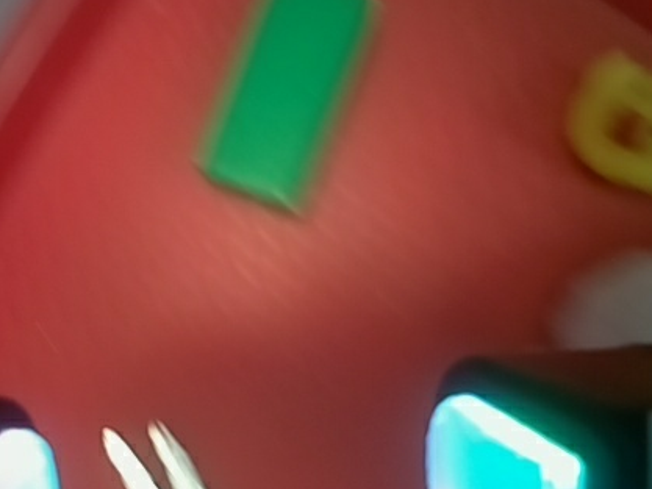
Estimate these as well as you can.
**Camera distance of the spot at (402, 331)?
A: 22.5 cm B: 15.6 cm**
B

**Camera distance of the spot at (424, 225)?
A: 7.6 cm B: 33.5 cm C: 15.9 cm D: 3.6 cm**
C

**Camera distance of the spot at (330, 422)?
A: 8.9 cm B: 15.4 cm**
B

